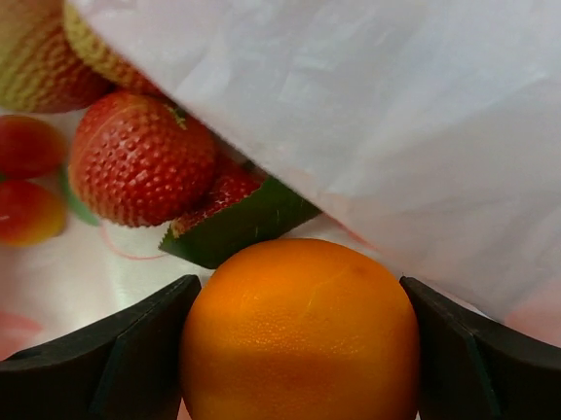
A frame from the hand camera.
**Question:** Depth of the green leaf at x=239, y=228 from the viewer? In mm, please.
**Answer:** approximately 124 millimetres

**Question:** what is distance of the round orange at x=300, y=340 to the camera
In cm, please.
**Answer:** approximately 9.8 centimetres

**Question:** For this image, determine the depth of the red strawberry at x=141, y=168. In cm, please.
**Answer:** approximately 10.4 centimetres

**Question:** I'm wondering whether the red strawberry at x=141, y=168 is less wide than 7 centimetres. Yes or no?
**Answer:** yes

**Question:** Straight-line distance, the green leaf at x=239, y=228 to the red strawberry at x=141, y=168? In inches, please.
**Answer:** approximately 1.4 inches

